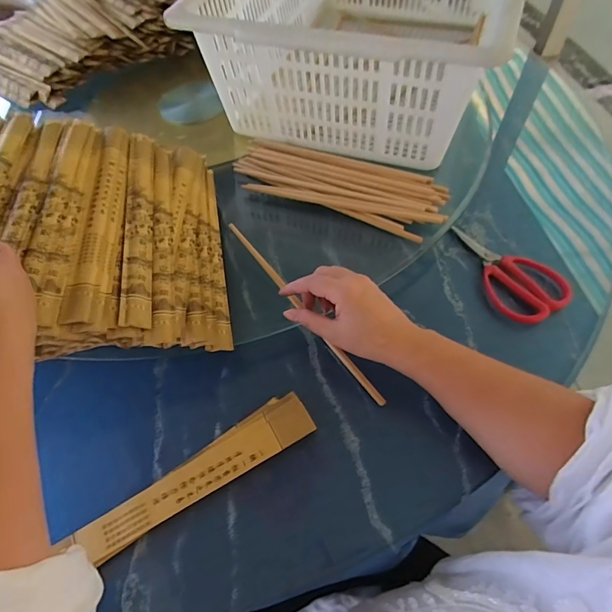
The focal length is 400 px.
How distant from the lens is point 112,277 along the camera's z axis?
390 millimetres

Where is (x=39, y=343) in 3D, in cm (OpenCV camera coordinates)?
(-23.0, 3.2, 34.5)

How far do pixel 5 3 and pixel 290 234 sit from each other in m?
1.369

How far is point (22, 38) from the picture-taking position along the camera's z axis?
0.777 metres

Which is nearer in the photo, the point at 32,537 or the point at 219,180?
the point at 32,537

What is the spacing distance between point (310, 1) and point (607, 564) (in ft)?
3.179

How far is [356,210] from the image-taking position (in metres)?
0.519

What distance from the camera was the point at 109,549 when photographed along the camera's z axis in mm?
340

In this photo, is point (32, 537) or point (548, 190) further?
point (548, 190)

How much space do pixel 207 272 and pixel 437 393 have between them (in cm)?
27.2

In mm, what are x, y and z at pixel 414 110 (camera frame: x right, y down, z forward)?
(131, -236, 491)

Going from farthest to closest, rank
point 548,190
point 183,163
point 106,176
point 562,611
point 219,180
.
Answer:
point 548,190 → point 219,180 → point 183,163 → point 106,176 → point 562,611

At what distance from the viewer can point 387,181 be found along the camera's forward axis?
0.525 m

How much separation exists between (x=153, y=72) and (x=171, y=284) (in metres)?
0.590

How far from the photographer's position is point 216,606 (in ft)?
1.076

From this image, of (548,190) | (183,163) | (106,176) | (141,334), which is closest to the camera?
(141,334)

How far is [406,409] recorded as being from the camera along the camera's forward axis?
0.405 m

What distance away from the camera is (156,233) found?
1.423ft

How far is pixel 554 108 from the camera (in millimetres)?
802

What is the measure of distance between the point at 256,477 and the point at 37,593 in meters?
0.182

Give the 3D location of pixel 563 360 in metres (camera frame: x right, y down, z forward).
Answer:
(0.276, 0.058, 0.433)

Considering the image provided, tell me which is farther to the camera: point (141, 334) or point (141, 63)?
point (141, 63)

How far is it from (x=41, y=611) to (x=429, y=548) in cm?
49.0
